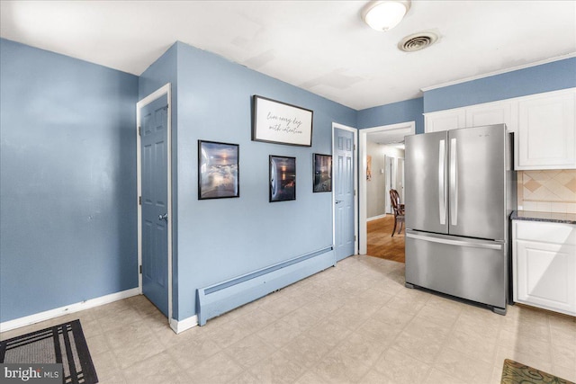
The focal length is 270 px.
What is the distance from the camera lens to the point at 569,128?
257cm

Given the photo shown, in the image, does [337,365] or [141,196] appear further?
[141,196]

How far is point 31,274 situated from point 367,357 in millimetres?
2955

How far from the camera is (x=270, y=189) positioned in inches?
120

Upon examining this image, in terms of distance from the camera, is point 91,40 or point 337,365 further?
point 91,40

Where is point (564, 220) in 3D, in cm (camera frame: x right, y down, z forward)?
(244, 25, 235)

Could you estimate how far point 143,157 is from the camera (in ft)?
9.57

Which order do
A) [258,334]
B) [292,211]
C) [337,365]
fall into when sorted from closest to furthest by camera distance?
[337,365] < [258,334] < [292,211]

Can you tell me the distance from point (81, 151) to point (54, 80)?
0.67 metres

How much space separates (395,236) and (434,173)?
10.8 ft

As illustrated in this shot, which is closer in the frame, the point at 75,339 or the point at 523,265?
the point at 75,339

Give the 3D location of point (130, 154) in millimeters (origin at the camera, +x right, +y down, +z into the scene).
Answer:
(-1746, -418, 2943)

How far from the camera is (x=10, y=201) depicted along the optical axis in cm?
229

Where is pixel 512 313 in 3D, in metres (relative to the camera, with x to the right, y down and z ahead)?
(2.16, 1.17, 2.56)

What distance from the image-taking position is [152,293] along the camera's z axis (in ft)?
9.12

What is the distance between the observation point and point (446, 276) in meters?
2.85

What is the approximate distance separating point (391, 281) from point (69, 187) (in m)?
3.71

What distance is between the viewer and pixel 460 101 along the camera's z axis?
3207 mm

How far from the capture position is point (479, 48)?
8.00ft

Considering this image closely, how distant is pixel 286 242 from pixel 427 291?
5.61ft

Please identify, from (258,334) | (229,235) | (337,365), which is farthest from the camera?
(229,235)

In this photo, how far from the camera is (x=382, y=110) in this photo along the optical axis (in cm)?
427

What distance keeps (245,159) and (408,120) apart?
263 centimetres
